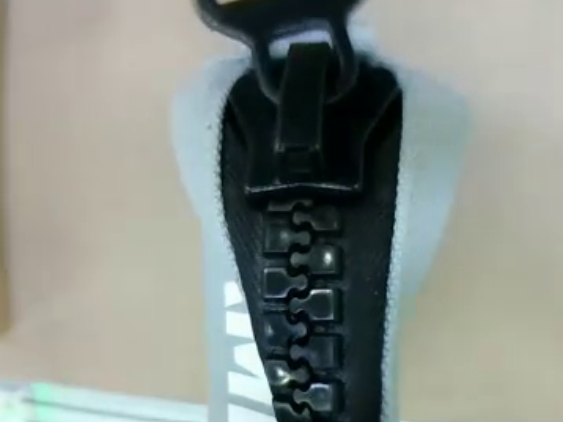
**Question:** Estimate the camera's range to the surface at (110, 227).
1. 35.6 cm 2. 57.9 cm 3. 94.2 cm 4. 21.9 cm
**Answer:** 1

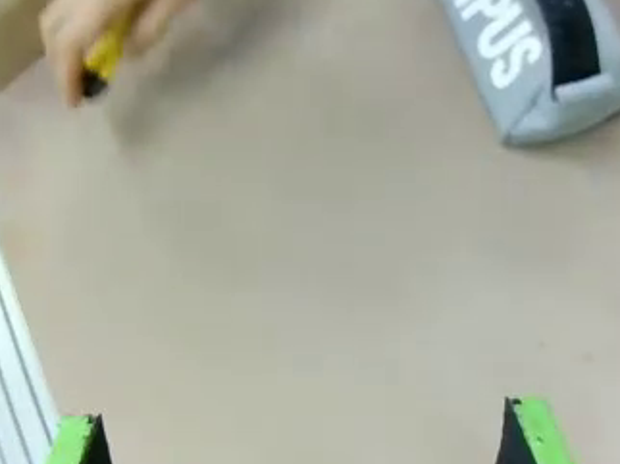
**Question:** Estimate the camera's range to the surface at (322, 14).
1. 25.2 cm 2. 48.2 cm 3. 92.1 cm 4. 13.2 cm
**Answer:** 2

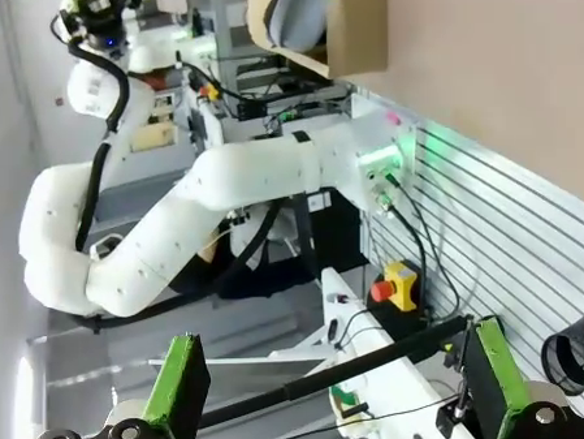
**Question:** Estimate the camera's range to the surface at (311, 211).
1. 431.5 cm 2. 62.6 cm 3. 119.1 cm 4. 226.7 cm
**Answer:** 4

